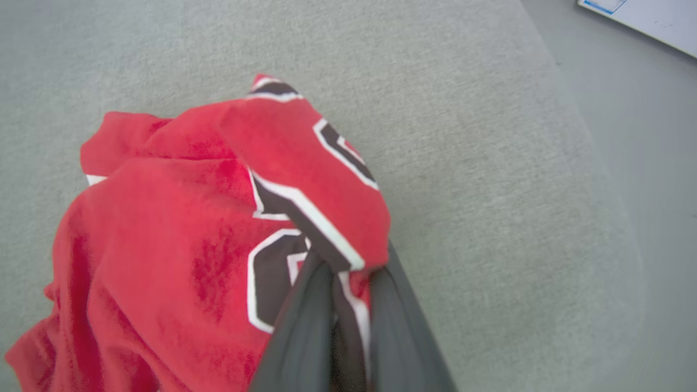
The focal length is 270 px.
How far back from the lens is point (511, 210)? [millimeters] 162 millimeters.
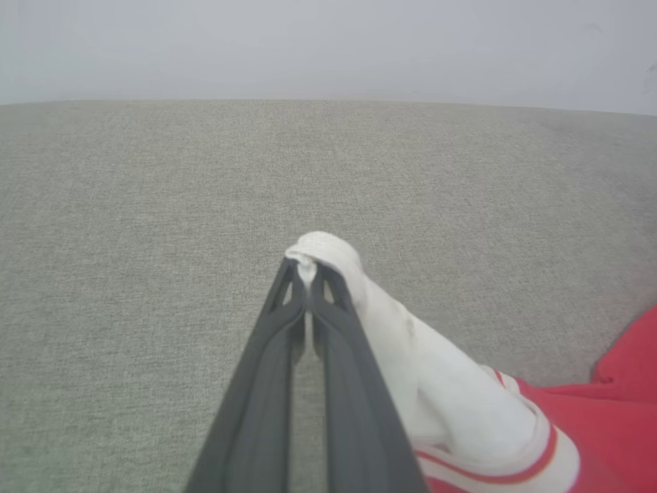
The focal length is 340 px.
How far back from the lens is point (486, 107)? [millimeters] 405 millimeters.
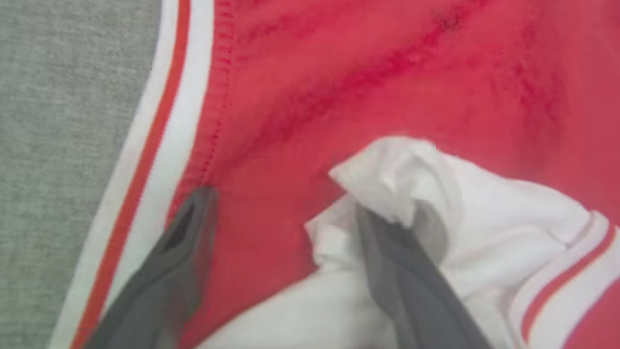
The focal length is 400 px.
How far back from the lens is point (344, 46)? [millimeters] 132 millimeters.
